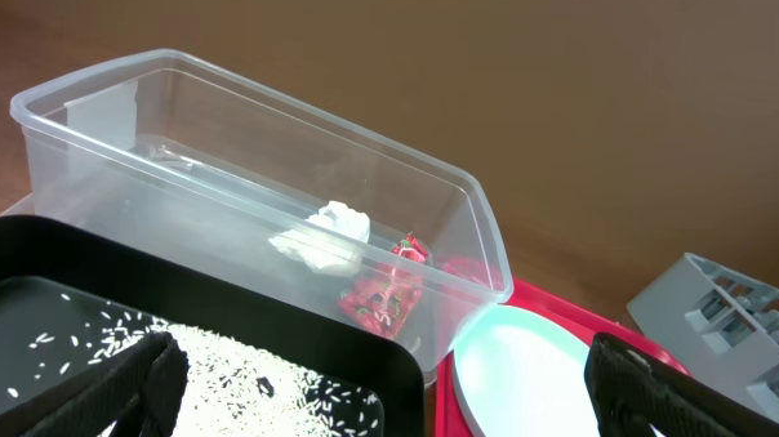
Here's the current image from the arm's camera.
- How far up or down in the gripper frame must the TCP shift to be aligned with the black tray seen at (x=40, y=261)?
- It's 7.0 cm down.
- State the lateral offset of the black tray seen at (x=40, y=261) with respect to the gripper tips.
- Just about 21.2 cm left.
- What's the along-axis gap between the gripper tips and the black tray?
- 14.2 cm forward.
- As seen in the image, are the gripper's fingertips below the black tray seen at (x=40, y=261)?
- Yes.
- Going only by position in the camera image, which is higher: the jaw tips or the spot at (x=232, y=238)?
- In the camera image, the spot at (x=232, y=238) appears higher than the jaw tips.
